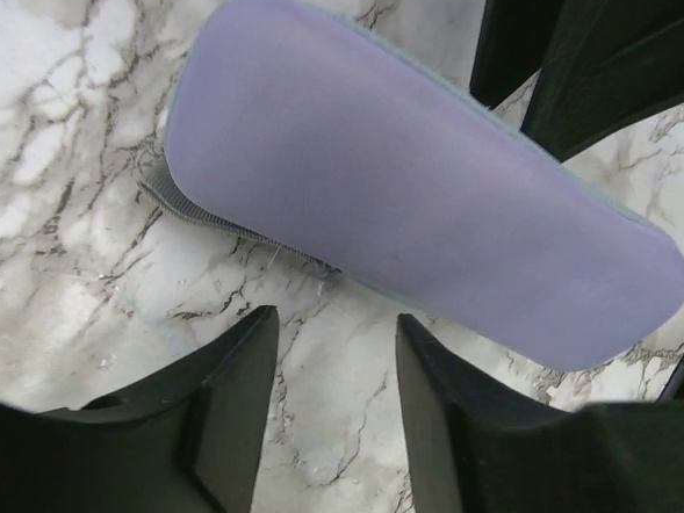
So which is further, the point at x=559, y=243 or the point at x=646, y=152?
point at x=646, y=152
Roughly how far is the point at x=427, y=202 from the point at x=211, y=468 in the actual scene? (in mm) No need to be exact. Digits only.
78
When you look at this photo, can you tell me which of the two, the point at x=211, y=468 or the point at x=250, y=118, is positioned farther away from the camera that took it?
point at x=250, y=118
